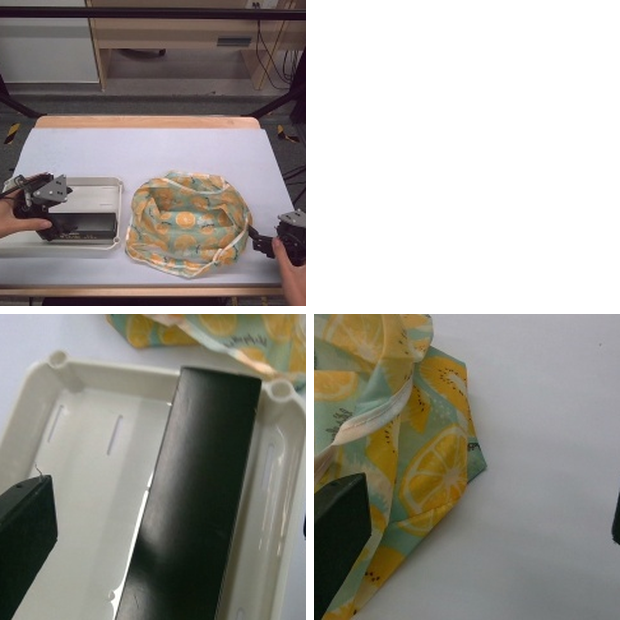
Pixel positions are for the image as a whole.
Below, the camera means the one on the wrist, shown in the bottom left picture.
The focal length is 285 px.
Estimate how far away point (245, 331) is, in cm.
20.7
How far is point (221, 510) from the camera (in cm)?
14.4
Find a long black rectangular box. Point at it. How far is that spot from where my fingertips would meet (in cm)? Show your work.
Where the fingertips would meet: pixel (173, 489), depth: about 11.4 cm
Long black rectangular box: pixel (196, 504), depth: about 14.7 cm
Ahead = object depth - fingertip depth = 14.7 - 11.4 = 3.3 cm
Right of the fingertips: about 1.5 cm
Down from the fingertips: about 1.0 cm
Straight-line distance = sqrt(ahead^2 + right^2 + down^2) = sqrt(3.3^2 + 1.5^2 + 1.0^2) = 3.8 cm
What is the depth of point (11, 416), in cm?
21.2
